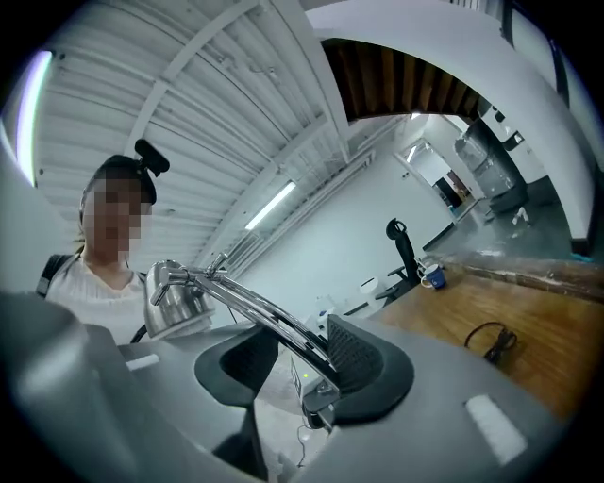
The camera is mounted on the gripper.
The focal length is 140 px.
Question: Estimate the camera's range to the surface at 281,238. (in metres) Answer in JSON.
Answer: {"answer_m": 3.48}

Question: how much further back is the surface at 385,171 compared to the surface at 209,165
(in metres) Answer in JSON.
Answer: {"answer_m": 1.13}

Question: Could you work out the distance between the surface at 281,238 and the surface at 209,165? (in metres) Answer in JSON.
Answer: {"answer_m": 2.29}

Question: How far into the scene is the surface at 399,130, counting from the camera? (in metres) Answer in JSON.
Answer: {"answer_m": 2.27}

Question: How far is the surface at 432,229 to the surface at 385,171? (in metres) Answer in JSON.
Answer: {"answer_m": 1.51}

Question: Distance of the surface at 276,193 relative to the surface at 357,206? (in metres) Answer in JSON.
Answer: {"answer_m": 1.66}

